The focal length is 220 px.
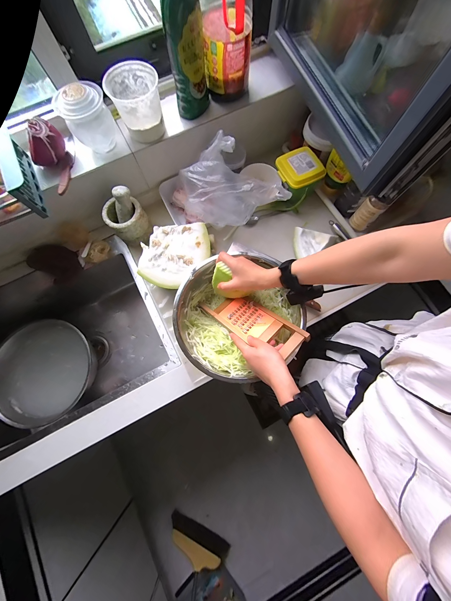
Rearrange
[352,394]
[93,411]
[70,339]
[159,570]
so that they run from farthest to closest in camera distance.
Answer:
[159,570]
[70,339]
[93,411]
[352,394]

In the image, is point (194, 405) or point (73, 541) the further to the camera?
point (194, 405)

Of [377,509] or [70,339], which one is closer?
[377,509]

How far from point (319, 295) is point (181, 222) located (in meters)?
0.467

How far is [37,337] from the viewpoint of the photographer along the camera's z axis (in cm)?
71.7

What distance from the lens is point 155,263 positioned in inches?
21.33

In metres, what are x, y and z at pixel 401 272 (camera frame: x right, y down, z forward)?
(0.230, -0.037, 0.291)

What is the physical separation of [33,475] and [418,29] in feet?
5.208

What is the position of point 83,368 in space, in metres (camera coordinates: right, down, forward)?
(-0.468, 0.224, 0.733)

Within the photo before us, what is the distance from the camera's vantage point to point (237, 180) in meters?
0.545

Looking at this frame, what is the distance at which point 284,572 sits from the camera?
1.178 m

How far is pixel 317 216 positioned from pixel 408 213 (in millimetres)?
270

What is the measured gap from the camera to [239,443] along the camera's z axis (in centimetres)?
140.5

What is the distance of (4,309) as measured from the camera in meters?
0.735

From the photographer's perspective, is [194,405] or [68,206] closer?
[68,206]

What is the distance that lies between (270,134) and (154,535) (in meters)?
1.938

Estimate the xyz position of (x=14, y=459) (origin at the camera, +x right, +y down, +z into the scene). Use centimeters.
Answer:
(-49.7, 37.5, 52.4)

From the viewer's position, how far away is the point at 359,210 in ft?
2.030

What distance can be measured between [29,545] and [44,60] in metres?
1.232

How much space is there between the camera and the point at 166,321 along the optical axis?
61.6cm

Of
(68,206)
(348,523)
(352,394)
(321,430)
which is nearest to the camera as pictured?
(348,523)

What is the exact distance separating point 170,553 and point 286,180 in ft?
5.865

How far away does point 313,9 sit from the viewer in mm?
537
